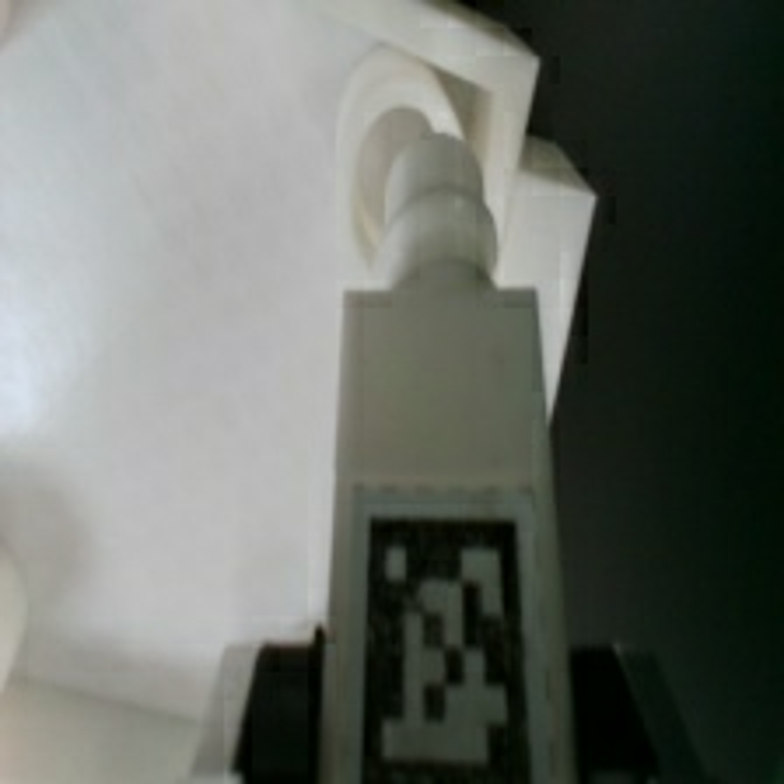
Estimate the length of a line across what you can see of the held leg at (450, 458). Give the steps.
Physical span: about 2.8 cm
Opposite edges: (337, 458), (547, 458)
Span in pixels = 547 - 337 = 210 px
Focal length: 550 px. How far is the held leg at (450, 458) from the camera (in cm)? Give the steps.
Distance from the camera = focal length * physical span / span in pixels = 550 * 2.8 / 210 = 7.3 cm
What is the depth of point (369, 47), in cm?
14.7
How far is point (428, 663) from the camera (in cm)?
6.8
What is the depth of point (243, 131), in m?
0.151
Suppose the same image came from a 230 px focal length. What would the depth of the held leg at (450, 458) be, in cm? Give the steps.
Distance from the camera = focal length * physical span / span in pixels = 230 * 2.8 / 210 = 3.1 cm
